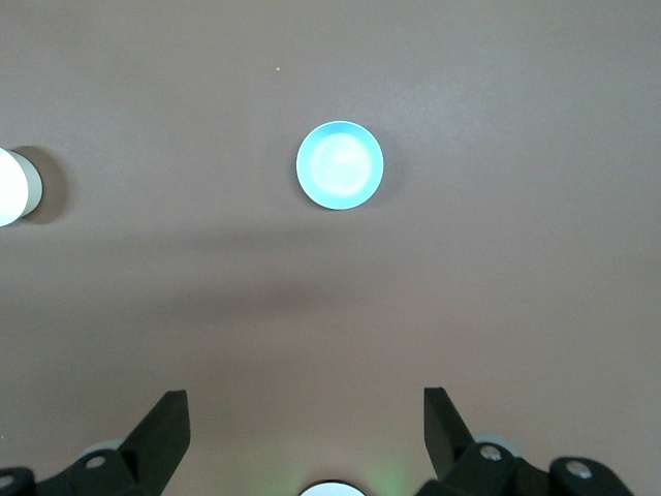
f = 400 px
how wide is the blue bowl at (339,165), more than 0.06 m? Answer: Yes.
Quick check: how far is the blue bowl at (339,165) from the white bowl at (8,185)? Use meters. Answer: 0.471
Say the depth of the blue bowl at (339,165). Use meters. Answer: 0.589
